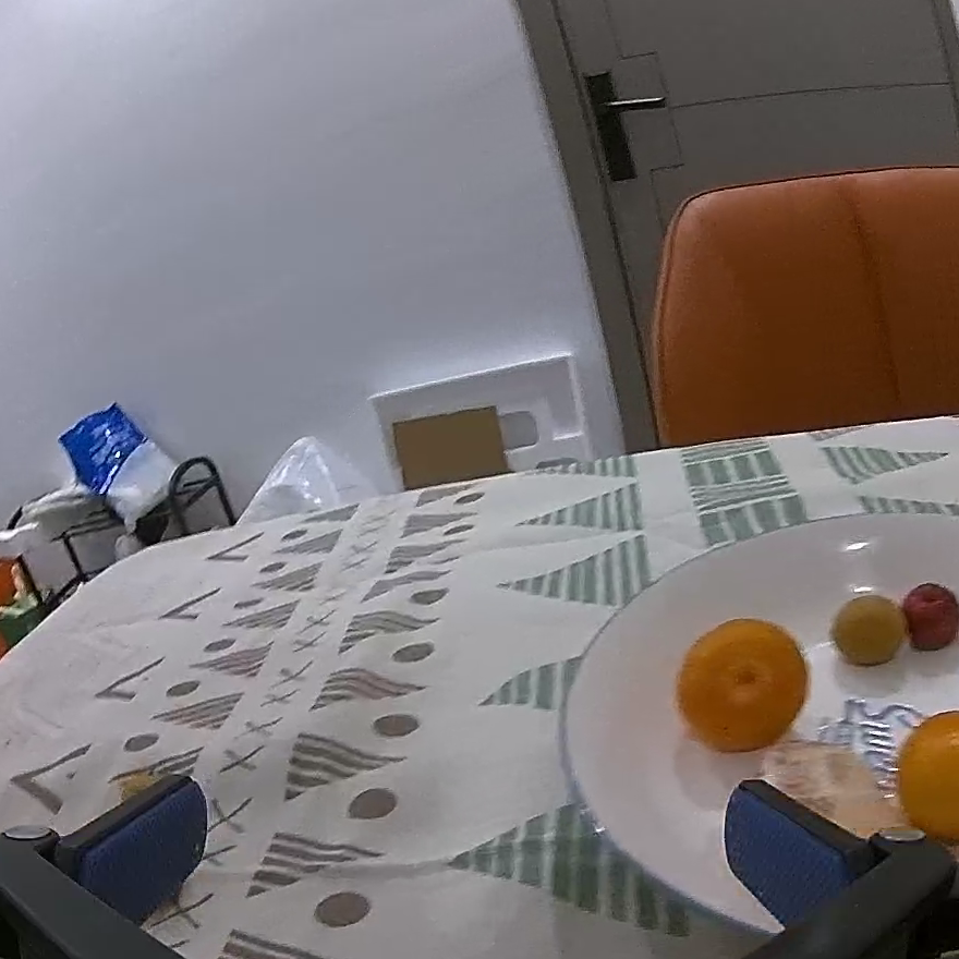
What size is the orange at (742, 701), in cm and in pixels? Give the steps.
True size ≈ 4.3 cm
Edge pixels: (742, 618), (742, 752)
Size in the image = 752 − 618 = 134 px
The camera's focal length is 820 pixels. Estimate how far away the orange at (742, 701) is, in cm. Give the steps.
Distance = focal length × true size / size in the image = 820 × 4.3 / 134 = 26.3 cm
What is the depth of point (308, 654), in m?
0.401
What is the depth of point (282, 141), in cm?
158.3
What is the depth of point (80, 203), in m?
1.733
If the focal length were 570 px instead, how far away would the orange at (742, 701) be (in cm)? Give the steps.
Distance = focal length × true size / size in the image = 570 × 4.3 / 134 = 18.3 cm
